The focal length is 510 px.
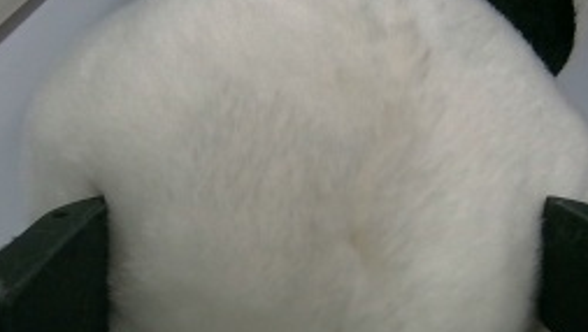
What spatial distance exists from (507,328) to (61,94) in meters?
0.095

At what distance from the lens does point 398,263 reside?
86mm

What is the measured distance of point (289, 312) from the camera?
0.085 m

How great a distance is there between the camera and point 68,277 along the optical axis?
0.075 metres

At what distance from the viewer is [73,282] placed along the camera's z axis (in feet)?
0.252

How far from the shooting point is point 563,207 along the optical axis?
89 millimetres

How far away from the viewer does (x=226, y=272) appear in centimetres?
8.6

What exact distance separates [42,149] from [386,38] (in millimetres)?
70

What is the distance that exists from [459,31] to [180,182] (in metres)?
0.059

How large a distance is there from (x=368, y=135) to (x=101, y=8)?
0.222m

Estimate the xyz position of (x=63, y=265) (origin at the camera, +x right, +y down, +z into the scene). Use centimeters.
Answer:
(-3.4, 1.5, 7.3)

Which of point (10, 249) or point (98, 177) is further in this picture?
point (98, 177)

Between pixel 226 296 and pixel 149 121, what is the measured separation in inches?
1.33

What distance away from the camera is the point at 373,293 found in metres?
0.085

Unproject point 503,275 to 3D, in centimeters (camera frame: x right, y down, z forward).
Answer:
(3.7, 1.9, 8.9)

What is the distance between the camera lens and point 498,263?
0.291 feet

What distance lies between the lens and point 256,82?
0.295 feet

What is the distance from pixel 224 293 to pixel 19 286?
34 mm

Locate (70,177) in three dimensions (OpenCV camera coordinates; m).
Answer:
(-0.043, 0.002, 0.096)
